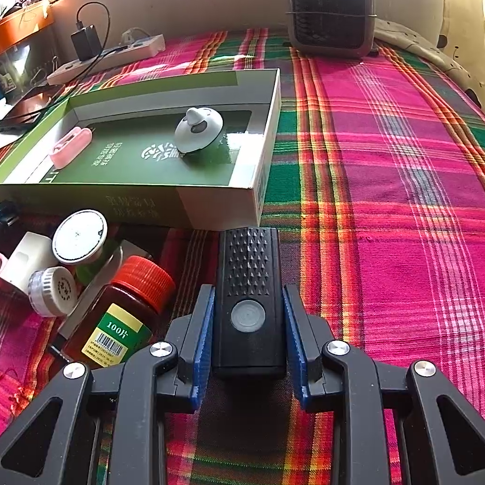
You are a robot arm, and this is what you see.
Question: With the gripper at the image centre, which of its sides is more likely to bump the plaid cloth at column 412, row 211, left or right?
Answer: right

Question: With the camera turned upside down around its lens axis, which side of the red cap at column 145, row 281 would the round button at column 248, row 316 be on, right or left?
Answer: left

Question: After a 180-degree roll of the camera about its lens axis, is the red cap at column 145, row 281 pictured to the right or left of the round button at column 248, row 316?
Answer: right

